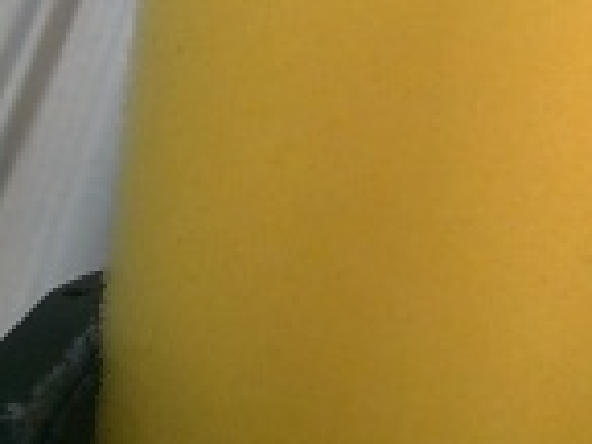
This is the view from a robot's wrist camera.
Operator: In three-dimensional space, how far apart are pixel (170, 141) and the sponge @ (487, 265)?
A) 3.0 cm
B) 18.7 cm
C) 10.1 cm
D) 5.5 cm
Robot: A)
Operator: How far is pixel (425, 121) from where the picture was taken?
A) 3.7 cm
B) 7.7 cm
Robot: B)
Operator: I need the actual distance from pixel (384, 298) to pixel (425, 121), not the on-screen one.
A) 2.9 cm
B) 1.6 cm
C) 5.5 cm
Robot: B)
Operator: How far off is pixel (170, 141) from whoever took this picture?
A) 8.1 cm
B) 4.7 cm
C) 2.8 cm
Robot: A)
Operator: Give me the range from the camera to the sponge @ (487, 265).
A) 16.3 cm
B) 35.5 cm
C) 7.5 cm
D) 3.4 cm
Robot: C)
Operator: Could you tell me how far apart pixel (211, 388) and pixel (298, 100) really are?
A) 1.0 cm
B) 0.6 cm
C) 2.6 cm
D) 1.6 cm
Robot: C)
